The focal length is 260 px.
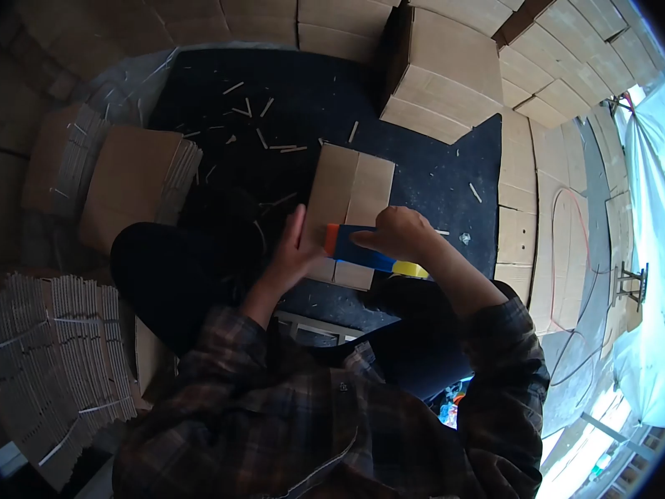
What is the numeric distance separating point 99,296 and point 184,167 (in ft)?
1.324

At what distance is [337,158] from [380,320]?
0.482 meters

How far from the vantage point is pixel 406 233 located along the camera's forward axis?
0.298 metres

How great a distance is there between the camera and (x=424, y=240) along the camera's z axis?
28.7 cm

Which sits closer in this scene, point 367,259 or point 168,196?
point 367,259

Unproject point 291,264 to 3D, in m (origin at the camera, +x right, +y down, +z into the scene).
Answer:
(-0.063, 0.023, 0.392)

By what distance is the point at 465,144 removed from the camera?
71.4 cm

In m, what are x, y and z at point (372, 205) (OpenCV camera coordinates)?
(0.073, -0.080, 0.460)

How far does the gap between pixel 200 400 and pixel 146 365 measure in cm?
39.6

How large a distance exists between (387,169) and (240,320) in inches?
14.31

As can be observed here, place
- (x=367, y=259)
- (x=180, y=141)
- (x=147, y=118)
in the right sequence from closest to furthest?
(x=367, y=259)
(x=180, y=141)
(x=147, y=118)

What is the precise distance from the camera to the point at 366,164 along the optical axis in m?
0.458

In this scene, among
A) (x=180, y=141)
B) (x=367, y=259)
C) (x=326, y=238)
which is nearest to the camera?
(x=367, y=259)

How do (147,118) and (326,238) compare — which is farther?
(147,118)

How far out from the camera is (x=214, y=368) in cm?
28.2

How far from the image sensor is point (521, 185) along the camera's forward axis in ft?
2.452

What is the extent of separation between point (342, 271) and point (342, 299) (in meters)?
0.273

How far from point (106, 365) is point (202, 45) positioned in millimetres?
1081

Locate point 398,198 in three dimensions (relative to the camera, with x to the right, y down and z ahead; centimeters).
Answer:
(19.2, -14.6, 72.3)

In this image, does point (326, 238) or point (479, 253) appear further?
point (479, 253)

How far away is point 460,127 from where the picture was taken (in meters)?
0.589

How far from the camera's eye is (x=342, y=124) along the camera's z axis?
69.8cm

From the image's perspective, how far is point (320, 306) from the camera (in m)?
0.709
